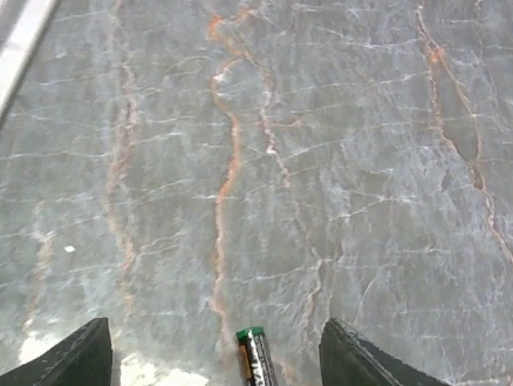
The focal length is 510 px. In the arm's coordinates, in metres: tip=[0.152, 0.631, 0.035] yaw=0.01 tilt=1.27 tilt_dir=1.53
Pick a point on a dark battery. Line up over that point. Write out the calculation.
Dark battery: pixel (259, 371)
Where the gripper would land: (206, 345)
Gap right in the picture ≈ 0.018 m
Gap up in the picture ≈ -0.008 m
Picture right, in the arm's axes = (cos(yaw), sin(yaw)) = (cos(0.01), sin(0.01)) = (1.000, 0.010)
Picture up, in the arm's axes = (-sin(yaw), cos(yaw)) = (-0.010, 1.000)
Move = gap right × picture right + gap up × picture up = 0.018 × (1.000, 0.010) + (-0.008) × (-0.010, 1.000) = (0.018, -0.008) m
Goal = tip + move = (0.152, 0.631) + (0.018, -0.008) = (0.170, 0.623) m
Distance to move = √(0.018² + (-0.008)²) = 0.01970 m
Lined up to begin with (within 0.02 m)? 0.01970 < 0.02, so yes
